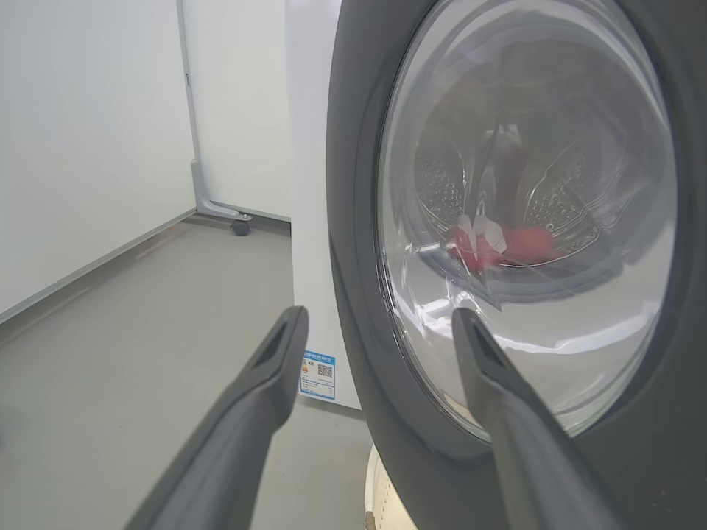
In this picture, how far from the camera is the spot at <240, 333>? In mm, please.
~783 millimetres

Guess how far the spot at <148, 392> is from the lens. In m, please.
~0.648 metres

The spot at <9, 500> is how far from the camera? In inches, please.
~19.1 inches

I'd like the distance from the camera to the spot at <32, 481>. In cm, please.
~50.9 centimetres

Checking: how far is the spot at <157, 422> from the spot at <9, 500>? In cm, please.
~19.0 centimetres

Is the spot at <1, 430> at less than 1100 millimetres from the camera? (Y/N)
Y

